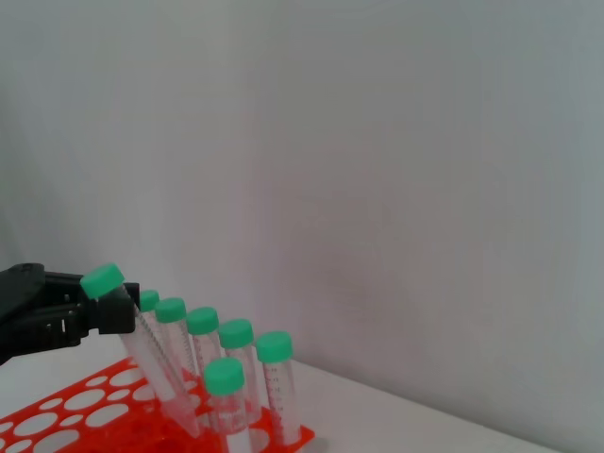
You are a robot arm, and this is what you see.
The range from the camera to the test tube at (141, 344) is 36.5 centimetres.
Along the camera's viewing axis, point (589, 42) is 32.9 centimetres out.
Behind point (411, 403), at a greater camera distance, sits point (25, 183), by 33.1 centimetres.
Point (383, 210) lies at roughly 45.5 centimetres from the camera.
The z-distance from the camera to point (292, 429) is 38.0 centimetres.
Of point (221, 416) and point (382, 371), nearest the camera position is point (221, 416).
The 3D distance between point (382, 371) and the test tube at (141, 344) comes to 23.8 centimetres.
